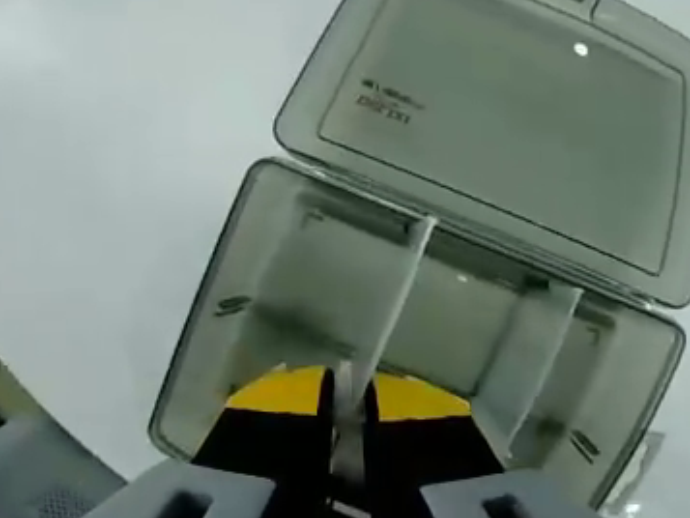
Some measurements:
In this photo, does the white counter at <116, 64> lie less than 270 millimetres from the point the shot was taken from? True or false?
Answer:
true
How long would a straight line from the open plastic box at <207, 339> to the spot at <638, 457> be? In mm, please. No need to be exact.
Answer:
165 millimetres
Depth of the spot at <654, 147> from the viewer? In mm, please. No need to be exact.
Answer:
120 millimetres
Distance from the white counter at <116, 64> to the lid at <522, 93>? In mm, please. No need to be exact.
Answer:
211 millimetres
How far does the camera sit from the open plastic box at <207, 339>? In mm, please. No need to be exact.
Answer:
143 millimetres
